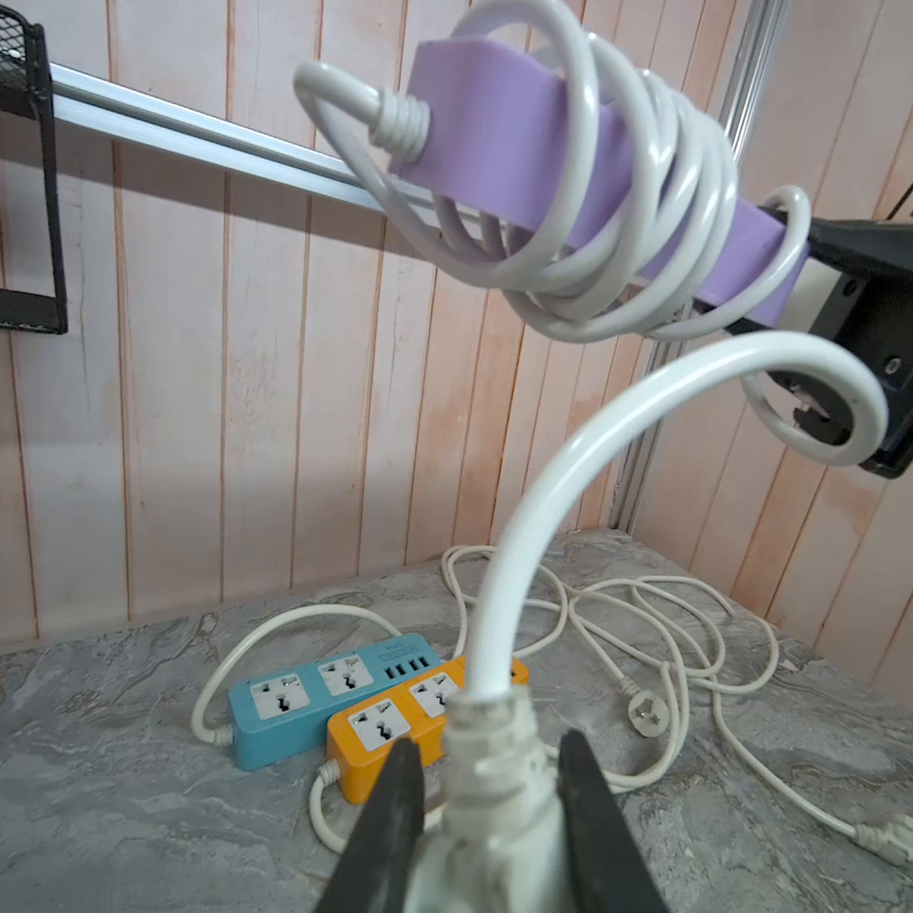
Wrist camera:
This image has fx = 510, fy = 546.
Operator: How far do I shift left or right to line up with the blue power strip?
Robot: 155 mm to the left
Operator: Range to the blue power strip?
Robot: 364 mm
